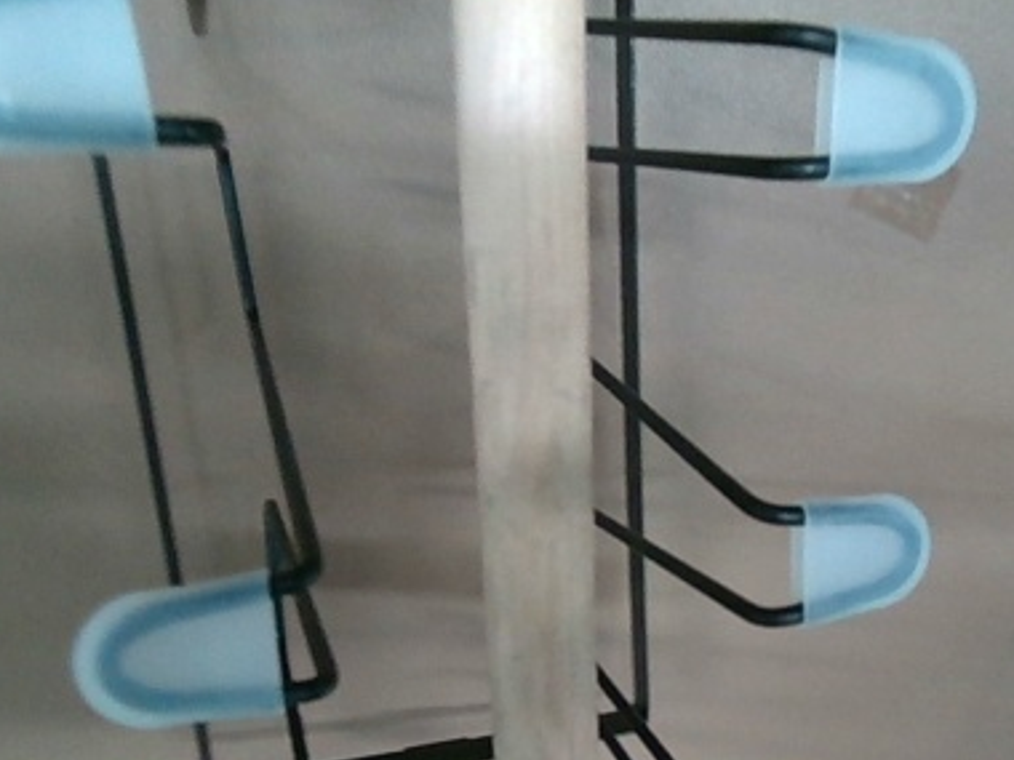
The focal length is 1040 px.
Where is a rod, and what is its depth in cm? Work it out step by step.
Position in the image: (527, 401)
Opposite edges: (479, 507), (594, 504)
Size in pixels = sqrt((594 - 479)^2 + (507 - 504)^2) = 115 px
Physical size: about 1.3 cm
Depth = focal length * physical size / size in pixels = 1040 * 1.3 / 115 = 11.8 cm
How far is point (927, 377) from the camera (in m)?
0.339
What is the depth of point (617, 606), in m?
0.350
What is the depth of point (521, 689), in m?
0.127
